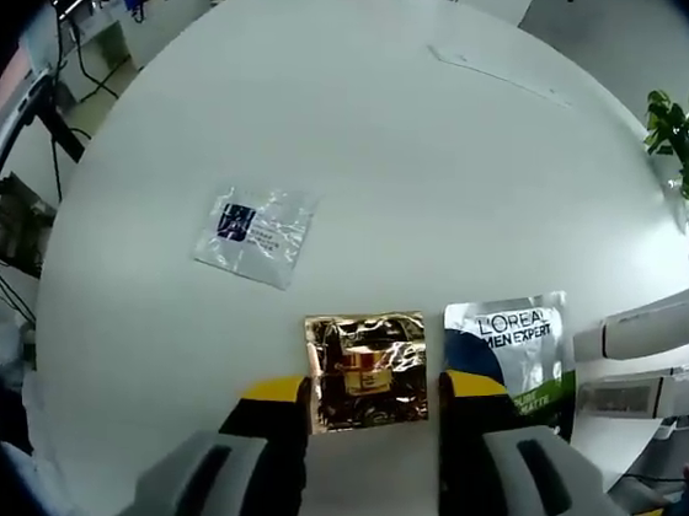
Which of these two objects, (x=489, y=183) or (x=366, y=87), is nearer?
(x=489, y=183)

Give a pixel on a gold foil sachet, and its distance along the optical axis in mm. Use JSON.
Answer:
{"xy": [368, 370], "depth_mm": 126}

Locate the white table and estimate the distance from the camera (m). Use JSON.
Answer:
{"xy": [369, 123], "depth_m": 0.186}

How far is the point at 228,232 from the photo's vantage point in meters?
0.149

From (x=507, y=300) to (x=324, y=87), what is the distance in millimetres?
230

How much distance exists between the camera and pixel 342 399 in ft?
0.396

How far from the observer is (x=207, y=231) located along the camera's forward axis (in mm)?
149

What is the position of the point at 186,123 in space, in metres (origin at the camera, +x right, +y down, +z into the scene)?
(-0.148, -0.123, 0.183)

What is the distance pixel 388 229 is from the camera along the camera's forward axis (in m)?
0.155

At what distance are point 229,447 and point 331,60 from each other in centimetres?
31.7

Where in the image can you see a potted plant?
(679, 141)

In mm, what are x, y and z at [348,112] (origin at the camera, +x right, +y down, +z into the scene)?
(2, -120, 189)

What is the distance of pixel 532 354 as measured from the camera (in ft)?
0.418

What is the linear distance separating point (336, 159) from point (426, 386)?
15.5 centimetres

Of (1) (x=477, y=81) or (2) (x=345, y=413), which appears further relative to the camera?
(1) (x=477, y=81)

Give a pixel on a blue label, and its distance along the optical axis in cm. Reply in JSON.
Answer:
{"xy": [236, 221], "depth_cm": 15.2}

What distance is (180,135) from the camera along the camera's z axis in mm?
177

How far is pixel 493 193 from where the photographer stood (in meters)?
0.171

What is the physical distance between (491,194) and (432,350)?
0.125 m

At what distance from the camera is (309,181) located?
6.45 inches

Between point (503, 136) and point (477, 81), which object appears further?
point (477, 81)
